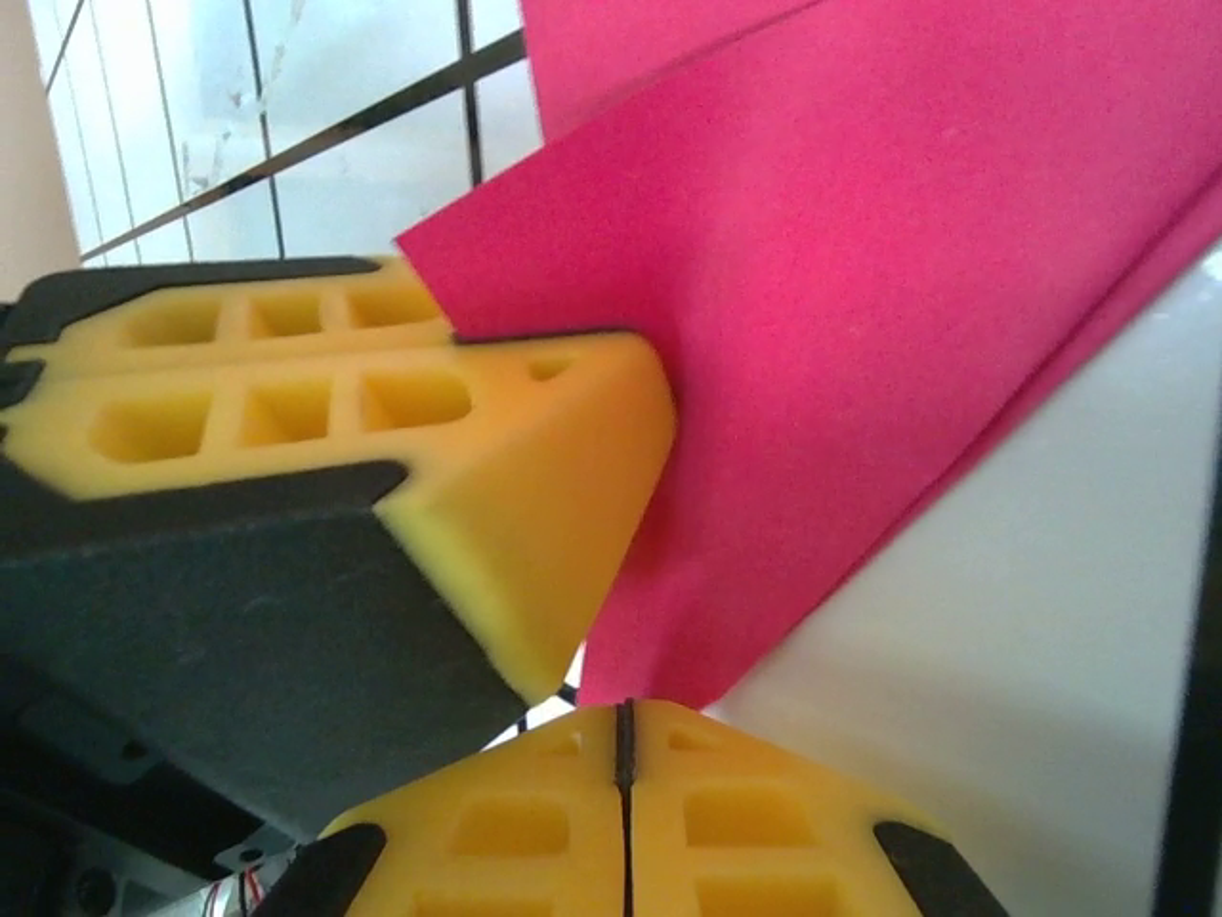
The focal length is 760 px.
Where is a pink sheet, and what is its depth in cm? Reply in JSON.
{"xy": [871, 220], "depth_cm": 7.0}
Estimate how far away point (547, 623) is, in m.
0.078
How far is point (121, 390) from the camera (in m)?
0.072
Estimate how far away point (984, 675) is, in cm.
7.1
